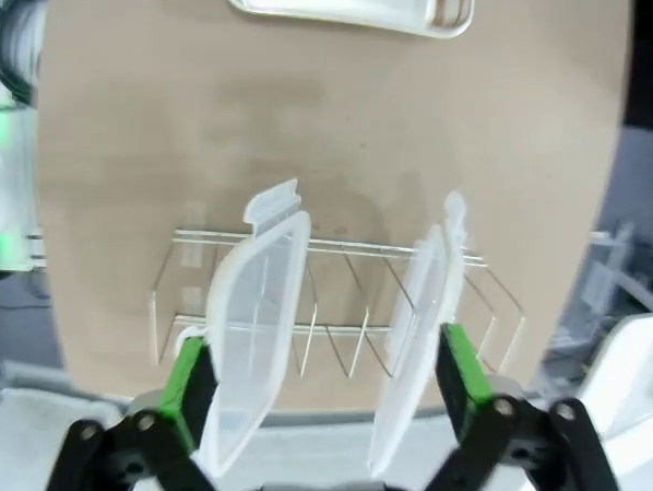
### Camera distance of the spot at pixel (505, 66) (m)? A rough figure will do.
The depth is 0.32 metres.

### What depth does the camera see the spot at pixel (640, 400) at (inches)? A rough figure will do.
It's about 25 inches away.

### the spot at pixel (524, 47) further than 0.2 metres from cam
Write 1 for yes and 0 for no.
1

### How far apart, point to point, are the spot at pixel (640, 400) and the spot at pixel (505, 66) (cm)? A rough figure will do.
Somewhere around 79 centimetres.

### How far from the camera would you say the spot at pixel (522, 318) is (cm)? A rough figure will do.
Close to 44 centimetres.

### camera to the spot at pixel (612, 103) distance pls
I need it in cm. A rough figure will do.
35 centimetres, roughly.

